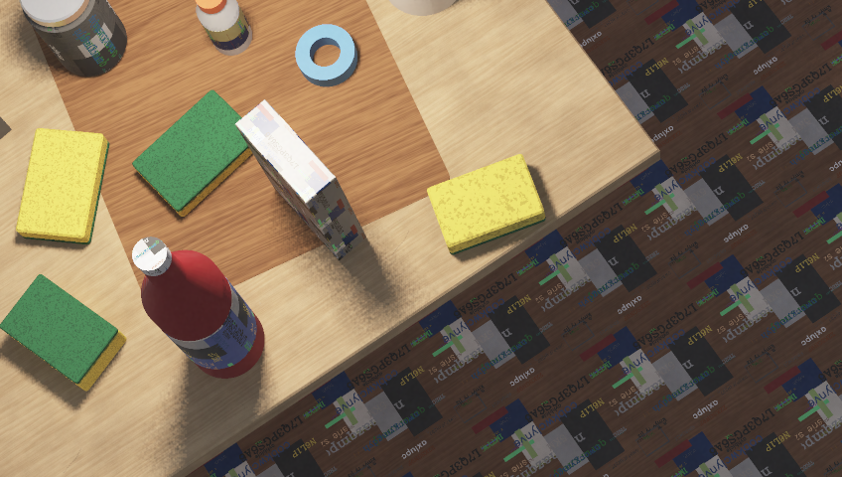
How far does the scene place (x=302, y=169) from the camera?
1821 mm

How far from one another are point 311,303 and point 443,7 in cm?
33.5

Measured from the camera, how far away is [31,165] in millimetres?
2031

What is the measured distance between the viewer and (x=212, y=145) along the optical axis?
6.605ft

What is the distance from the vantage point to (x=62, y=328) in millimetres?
1962

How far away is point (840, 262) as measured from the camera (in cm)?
283.2

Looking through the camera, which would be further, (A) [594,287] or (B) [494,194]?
(A) [594,287]

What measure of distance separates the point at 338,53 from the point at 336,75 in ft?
0.12

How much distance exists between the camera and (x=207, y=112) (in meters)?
2.02

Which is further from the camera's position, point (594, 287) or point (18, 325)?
point (594, 287)

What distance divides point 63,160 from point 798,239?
1.22 m

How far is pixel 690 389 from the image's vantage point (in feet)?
9.21

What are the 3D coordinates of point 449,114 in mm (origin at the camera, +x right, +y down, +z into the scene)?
(29, -125, 2018)

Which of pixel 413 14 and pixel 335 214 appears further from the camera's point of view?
pixel 413 14

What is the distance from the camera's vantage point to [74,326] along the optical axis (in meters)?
1.96

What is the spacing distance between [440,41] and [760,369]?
965 mm

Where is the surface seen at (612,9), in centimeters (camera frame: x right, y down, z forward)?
(28.6, -34.2, 299.1)

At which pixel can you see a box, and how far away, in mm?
(301, 179), 1818 mm
